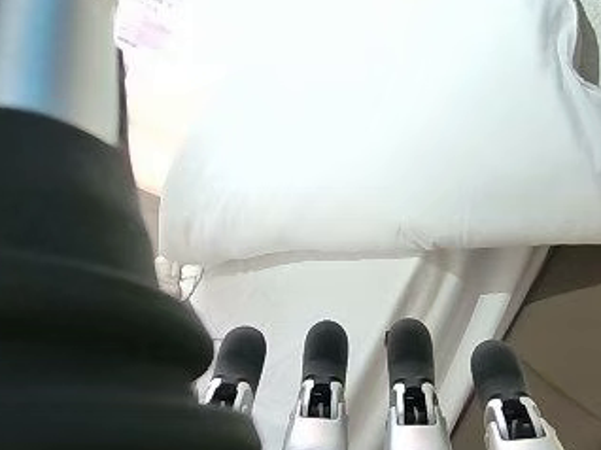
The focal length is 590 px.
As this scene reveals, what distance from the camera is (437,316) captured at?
27.81 inches

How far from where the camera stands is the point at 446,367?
71.9 cm

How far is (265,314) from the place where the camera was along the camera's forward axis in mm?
985

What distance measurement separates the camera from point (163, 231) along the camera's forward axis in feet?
4.959

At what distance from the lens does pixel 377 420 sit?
2.368ft

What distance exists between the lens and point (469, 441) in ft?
2.306
